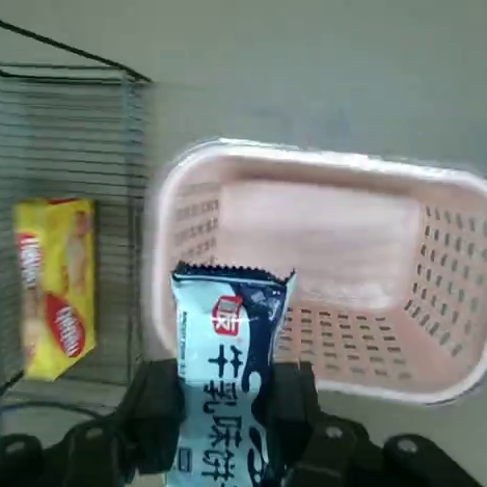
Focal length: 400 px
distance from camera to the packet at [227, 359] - 11.9 centimetres.
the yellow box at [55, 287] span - 20.4 centimetres.
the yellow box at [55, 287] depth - 44.6 centimetres.
